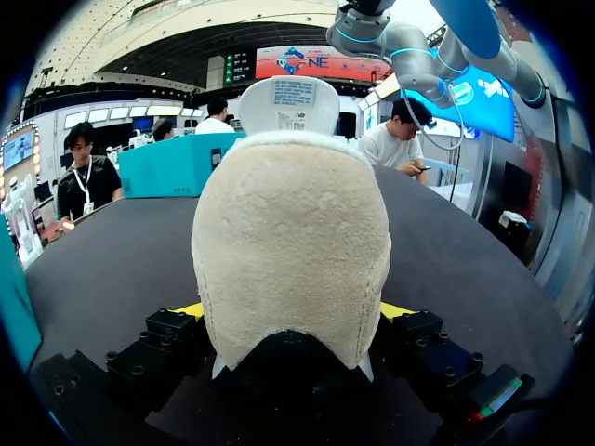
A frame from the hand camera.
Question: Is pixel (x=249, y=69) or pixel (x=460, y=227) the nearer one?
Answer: Pixel (x=460, y=227)

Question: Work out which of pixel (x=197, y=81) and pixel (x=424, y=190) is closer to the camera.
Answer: Pixel (x=424, y=190)

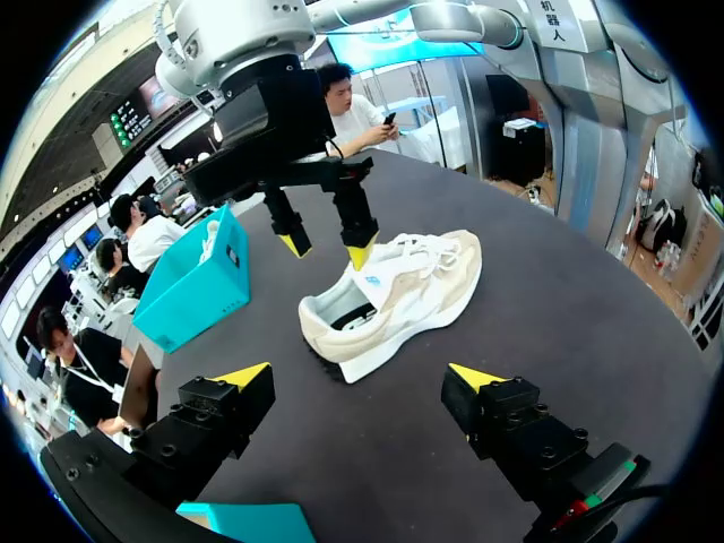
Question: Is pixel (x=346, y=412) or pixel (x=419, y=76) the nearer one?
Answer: Pixel (x=346, y=412)

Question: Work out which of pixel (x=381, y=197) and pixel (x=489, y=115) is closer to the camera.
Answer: Pixel (x=381, y=197)

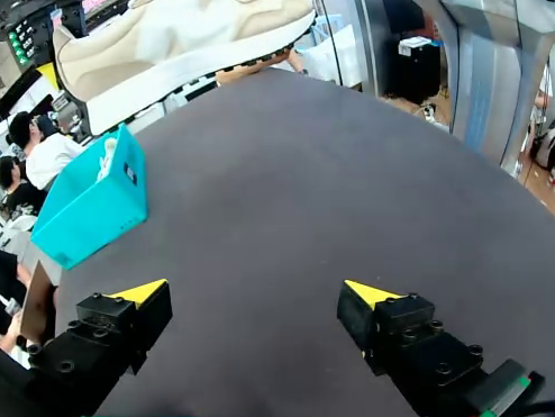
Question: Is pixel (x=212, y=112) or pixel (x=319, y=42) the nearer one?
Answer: Pixel (x=212, y=112)

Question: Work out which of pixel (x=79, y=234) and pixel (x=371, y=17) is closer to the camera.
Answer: Pixel (x=79, y=234)

